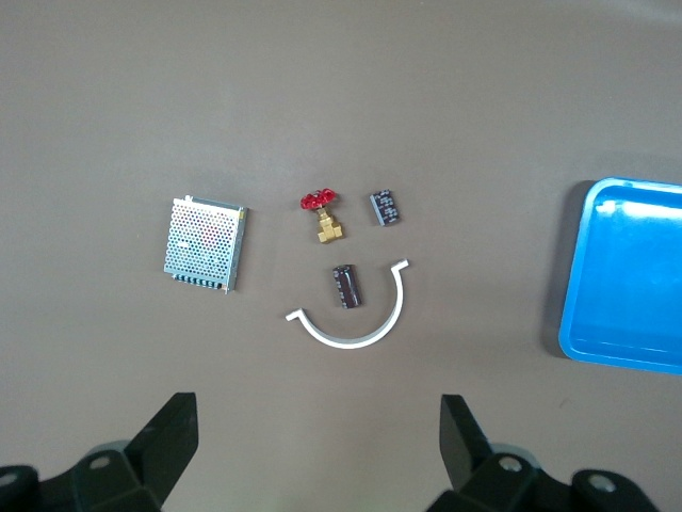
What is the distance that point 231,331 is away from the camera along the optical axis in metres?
0.651

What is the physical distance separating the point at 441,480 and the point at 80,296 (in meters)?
0.650

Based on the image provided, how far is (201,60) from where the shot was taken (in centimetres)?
60.9

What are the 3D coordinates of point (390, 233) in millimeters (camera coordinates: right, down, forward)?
(69, -41, 620)

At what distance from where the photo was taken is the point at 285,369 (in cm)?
65.2

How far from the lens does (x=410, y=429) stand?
65.0cm

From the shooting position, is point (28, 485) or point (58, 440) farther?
point (58, 440)

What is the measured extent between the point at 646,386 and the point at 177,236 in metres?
0.741

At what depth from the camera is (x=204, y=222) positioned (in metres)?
0.602

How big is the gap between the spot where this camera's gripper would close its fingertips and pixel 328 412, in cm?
52.2

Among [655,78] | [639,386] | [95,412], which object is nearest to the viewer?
[655,78]

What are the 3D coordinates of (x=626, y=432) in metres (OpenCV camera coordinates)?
(0.434, 0.265, 0.631)

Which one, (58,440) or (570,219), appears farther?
(58,440)

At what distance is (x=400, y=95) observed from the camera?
598 millimetres

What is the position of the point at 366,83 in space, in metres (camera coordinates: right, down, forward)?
(0.031, -0.257, 0.599)

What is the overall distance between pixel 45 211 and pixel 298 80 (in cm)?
45.0

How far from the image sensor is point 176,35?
23.92 inches

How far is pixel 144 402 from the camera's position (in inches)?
26.45

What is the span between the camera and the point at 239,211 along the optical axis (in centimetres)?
59.2

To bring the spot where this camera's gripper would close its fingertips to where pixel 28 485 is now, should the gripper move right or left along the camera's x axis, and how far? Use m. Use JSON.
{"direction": "left", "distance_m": 0.064}

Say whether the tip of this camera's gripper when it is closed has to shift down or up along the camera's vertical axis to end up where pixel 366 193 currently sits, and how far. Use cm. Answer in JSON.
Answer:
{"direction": "up", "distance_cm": 16.2}

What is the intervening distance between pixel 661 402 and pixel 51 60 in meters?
1.062

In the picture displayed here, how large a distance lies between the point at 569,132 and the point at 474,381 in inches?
15.46

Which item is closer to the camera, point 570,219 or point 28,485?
point 28,485

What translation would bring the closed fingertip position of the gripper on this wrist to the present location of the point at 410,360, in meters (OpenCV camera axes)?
(0.113, 0.091, 0.474)

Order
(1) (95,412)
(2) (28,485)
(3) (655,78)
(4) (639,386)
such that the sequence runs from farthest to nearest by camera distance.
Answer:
(1) (95,412) → (4) (639,386) → (3) (655,78) → (2) (28,485)

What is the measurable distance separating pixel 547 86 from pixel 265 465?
28.42 inches
